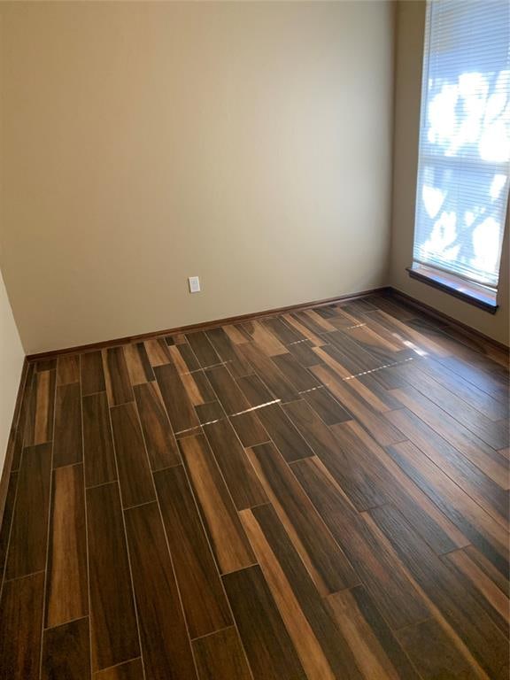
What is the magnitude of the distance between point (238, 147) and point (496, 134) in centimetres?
151

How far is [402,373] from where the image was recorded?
2.77 meters

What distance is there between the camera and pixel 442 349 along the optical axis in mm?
2990

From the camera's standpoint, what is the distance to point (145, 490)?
207cm

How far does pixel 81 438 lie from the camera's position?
8.00ft

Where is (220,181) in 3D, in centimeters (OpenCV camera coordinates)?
(-23, -104, 323)

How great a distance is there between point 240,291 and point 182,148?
1.04 meters

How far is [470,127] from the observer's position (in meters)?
2.79

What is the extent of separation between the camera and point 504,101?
8.35ft

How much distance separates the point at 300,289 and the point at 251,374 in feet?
3.49

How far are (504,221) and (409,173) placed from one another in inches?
37.2

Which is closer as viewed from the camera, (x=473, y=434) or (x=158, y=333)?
(x=473, y=434)

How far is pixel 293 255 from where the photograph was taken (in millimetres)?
3586

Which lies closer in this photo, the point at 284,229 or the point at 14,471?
the point at 14,471

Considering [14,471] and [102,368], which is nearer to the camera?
[14,471]

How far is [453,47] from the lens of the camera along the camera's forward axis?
110 inches

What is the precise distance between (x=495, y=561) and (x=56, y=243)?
2807 mm

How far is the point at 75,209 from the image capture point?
118 inches

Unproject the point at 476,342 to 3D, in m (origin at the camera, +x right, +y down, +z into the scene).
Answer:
(1.36, 0.01, 3.02)

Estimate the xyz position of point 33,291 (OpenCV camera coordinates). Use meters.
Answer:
(-1.40, -0.30, 3.10)

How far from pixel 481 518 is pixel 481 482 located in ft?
0.65

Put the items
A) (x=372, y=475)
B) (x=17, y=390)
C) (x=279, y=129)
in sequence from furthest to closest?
(x=279, y=129), (x=17, y=390), (x=372, y=475)

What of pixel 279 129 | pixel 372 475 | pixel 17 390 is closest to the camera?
pixel 372 475
